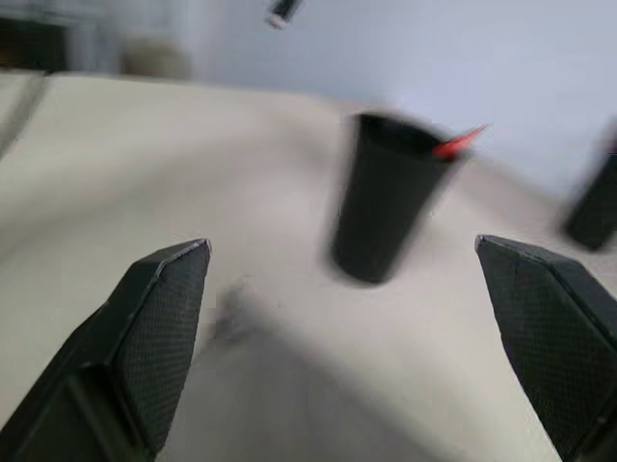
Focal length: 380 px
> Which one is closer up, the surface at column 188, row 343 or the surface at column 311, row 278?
the surface at column 188, row 343
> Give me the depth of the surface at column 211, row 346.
approx. 21.2 centimetres
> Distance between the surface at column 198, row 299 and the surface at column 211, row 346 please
approx. 12.8 centimetres
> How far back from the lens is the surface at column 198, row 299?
approx. 9.5 centimetres
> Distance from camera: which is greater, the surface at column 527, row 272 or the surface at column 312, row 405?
the surface at column 312, row 405
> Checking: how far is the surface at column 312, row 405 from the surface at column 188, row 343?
approx. 13.4 centimetres
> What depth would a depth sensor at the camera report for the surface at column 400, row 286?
approx. 29.9 centimetres
